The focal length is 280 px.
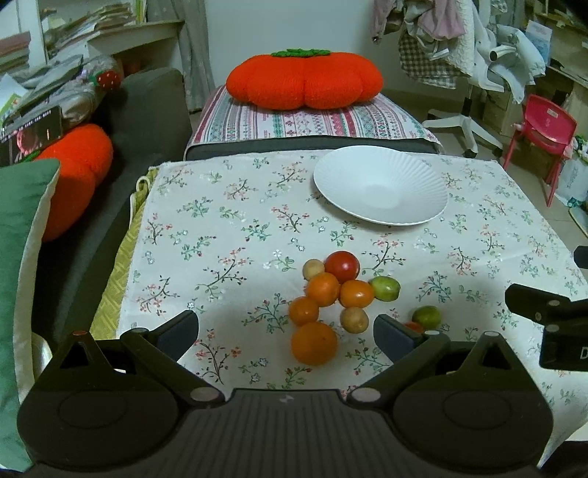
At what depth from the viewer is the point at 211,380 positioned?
0.238 m

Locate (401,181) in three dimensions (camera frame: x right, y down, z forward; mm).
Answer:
(194, -118, 421)

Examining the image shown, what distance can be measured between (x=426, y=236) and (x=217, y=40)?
194.7cm

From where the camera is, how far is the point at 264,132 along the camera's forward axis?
49.9cm

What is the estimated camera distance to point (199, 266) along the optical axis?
0.335m

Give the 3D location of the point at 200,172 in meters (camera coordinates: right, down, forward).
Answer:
(-0.148, -0.135, 0.445)

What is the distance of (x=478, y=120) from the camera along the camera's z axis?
156.0cm

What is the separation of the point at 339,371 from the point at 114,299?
0.282m

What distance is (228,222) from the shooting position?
15.27 inches

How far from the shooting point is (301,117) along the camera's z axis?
1.696 ft

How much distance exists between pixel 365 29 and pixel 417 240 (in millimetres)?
1849

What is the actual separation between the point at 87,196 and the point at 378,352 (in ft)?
1.458

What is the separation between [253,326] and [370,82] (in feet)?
1.719

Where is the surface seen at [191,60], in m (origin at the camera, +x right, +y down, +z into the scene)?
(-0.629, -1.268, 1.414)

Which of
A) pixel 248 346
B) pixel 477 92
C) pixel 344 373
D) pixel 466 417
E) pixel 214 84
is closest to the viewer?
pixel 466 417

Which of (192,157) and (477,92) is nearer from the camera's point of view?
(192,157)

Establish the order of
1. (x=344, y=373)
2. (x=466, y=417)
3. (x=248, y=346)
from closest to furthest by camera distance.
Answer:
(x=466, y=417) < (x=344, y=373) < (x=248, y=346)

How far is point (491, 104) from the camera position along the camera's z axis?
1.417m

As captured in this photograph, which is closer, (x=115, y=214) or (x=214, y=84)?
(x=115, y=214)

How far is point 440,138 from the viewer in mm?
1289

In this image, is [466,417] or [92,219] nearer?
[466,417]

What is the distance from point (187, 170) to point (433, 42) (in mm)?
1070

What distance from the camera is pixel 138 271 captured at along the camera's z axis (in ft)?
1.066
